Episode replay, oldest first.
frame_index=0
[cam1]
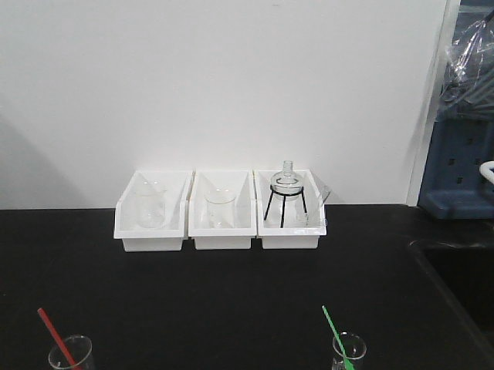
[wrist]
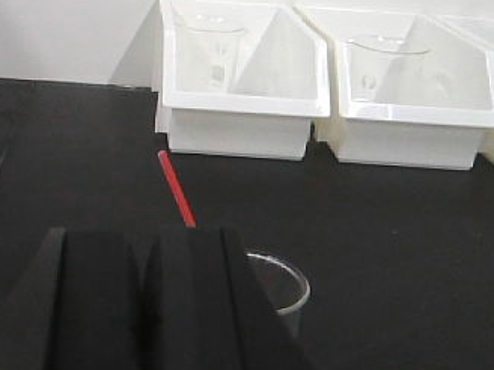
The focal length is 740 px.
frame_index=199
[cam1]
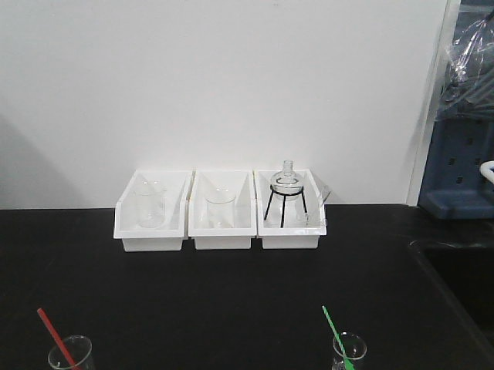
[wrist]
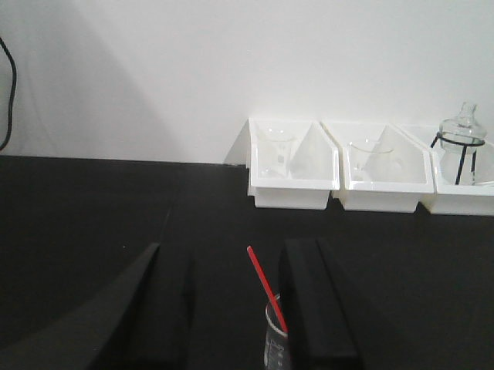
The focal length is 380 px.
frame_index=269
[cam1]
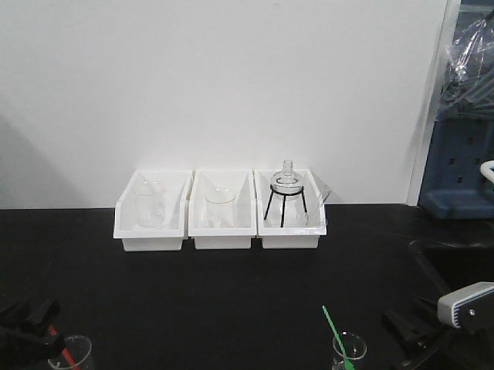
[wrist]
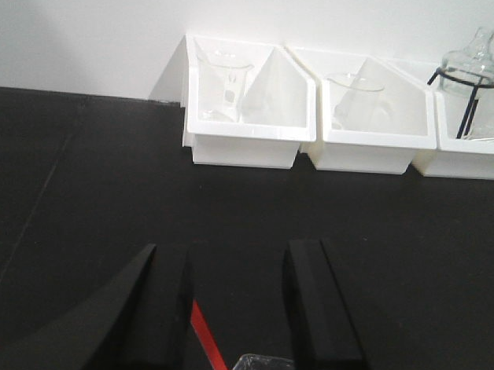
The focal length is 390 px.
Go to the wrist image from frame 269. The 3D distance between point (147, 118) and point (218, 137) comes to 0.168 m.
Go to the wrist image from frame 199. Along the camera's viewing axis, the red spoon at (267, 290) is 0.372 m out.
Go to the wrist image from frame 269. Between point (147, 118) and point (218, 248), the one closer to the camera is point (218, 248).
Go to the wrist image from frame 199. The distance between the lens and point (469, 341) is 0.437 m.
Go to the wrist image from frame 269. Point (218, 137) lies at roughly 0.451 m from the camera.
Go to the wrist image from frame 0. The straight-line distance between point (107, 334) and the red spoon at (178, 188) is 0.534 m.
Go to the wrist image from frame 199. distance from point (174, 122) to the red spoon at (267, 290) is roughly 0.543 m
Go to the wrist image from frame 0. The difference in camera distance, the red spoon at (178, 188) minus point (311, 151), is -0.126 m.
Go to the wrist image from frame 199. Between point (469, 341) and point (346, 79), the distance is 0.540 m.
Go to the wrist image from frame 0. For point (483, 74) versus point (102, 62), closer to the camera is point (483, 74).
